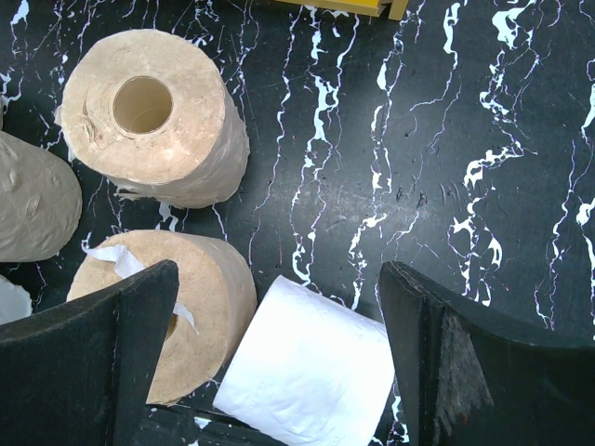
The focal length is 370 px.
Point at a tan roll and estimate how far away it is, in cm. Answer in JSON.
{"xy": [40, 190], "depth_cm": 29.0}
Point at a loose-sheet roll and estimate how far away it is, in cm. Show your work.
Position in the image: (310, 373)
Endpoints: (242, 340), (383, 408)
Apparent size = √((383 - 242)² + (408 - 340)²) = 157 px
True size ≈ 9.9 cm
Depth = focal length × true size / apparent size = 370 × 9.9 / 157 = 23.3 cm
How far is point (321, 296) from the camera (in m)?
0.285
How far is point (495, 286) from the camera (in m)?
0.330
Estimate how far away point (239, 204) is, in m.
0.344
